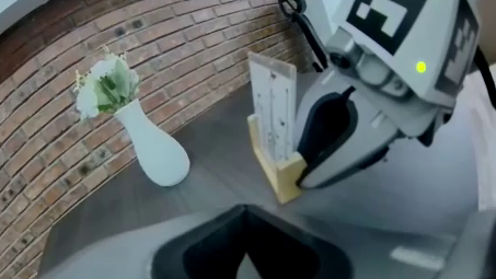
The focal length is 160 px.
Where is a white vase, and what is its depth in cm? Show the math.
Position in the image: (163, 161)
Edges: (135, 155), (167, 133)
Size in pixels = √((167 - 135)² + (155 - 133)²) = 39 px
Physical size ≈ 8.4 cm
Depth = focal length · physical size / size in pixels = 160 · 8.4 / 39 = 34.5 cm
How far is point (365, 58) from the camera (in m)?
0.095
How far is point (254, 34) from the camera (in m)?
0.822
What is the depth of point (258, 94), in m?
0.180
